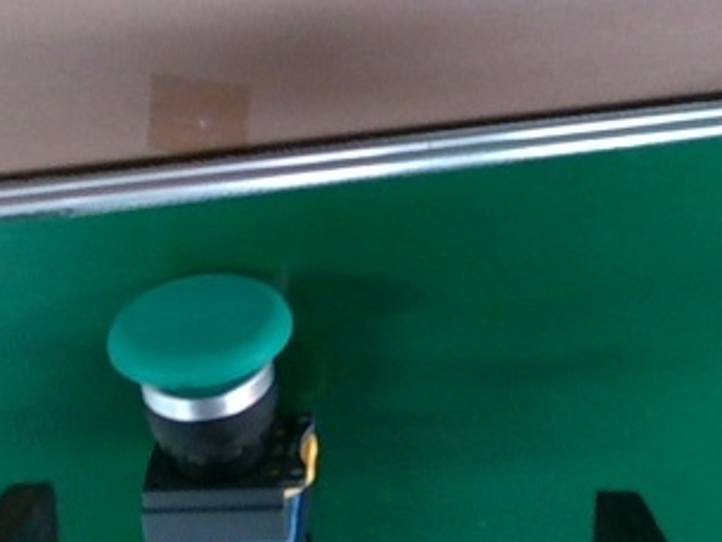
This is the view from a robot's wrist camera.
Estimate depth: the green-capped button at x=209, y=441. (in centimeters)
Close to 19.6 cm.

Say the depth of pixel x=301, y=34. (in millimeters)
Maybe 259 mm.

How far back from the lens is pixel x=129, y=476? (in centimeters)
23.3 cm or so.

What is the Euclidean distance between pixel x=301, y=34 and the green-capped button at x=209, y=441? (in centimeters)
Around 12.2 cm.

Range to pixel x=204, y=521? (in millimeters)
Its depth is about 200 mm.

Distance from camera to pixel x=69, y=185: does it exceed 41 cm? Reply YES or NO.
NO

